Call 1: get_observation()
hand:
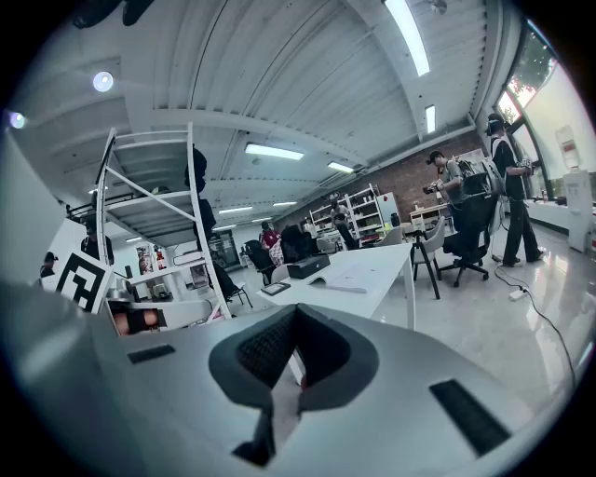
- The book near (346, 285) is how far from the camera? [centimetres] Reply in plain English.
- That's 49 centimeters.
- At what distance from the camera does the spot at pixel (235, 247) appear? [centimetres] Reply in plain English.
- Looks like 485 centimeters.
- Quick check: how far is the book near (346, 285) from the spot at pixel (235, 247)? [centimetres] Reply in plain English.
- Around 500 centimeters.
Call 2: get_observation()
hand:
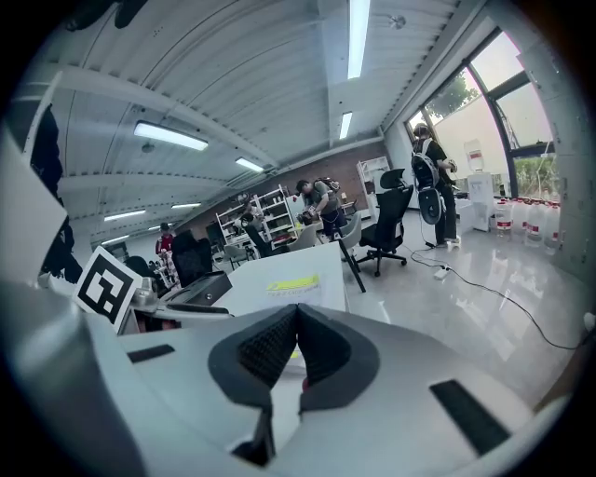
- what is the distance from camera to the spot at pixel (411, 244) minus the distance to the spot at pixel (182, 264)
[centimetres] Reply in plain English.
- Close to 67 centimeters.
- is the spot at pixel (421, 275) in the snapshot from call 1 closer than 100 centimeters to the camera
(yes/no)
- no
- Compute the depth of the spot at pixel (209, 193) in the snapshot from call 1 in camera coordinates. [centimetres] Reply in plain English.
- 351 centimeters or so.
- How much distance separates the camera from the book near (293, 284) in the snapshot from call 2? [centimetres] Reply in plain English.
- 42 centimeters from the camera.
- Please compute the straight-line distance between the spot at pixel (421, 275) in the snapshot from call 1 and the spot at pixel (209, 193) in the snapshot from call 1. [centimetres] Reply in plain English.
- approx 496 centimeters
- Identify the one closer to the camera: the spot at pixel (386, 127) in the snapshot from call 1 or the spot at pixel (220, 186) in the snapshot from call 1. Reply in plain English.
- The spot at pixel (386, 127) in the snapshot from call 1 is closer to the camera.
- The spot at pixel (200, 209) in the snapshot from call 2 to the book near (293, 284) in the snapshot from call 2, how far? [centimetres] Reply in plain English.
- 553 centimeters or so.
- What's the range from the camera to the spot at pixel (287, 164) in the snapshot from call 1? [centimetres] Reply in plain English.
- About 341 centimeters.
